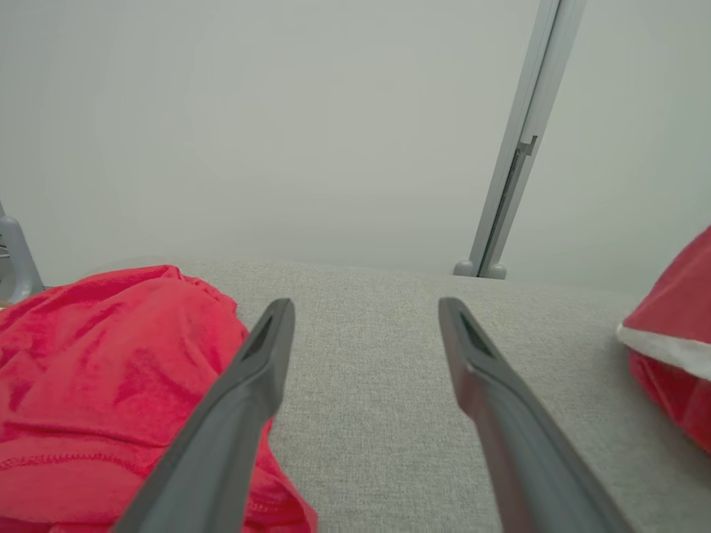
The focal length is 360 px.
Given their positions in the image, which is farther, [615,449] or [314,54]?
[314,54]

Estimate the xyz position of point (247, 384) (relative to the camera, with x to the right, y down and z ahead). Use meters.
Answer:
(-0.023, 0.025, 0.078)

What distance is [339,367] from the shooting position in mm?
270

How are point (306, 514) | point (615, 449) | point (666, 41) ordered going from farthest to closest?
point (666, 41) → point (615, 449) → point (306, 514)

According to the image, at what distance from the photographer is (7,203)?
2.401ft

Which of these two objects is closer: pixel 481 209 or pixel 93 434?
pixel 93 434

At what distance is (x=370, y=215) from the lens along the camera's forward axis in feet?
2.39

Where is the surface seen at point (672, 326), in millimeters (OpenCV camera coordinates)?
(226, 42, 241)

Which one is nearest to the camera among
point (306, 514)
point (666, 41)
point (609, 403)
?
point (306, 514)

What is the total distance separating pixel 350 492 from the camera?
0.19 m

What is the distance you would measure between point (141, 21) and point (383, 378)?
667 millimetres

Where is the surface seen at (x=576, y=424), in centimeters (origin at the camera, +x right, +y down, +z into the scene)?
(15.3, 10.9, 23.7)

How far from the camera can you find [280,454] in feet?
0.68

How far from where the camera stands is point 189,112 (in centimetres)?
64.7

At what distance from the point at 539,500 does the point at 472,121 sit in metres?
0.68

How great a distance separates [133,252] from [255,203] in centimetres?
28.4

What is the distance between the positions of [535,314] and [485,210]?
1.297ft

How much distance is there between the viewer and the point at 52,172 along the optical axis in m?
0.70

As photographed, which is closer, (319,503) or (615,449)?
(319,503)

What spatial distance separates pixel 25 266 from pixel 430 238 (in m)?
0.87

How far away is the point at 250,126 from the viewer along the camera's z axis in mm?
656

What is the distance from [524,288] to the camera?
1.423 feet

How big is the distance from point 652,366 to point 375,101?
55.1cm
